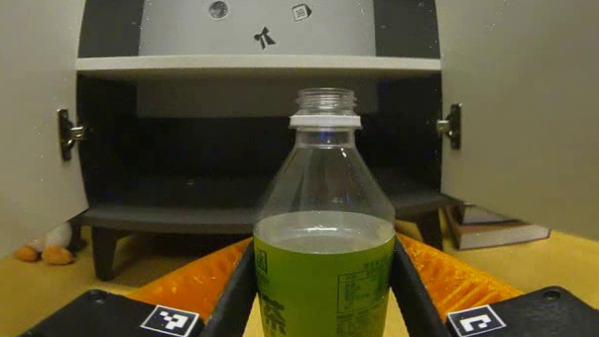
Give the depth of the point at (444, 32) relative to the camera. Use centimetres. 33.6 centimetres
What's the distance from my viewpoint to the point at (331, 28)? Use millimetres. 567 millimetres
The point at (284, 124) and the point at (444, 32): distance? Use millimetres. 339 millimetres
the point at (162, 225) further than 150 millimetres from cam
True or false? True
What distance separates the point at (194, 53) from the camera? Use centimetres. 54.1 centimetres
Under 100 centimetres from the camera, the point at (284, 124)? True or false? True
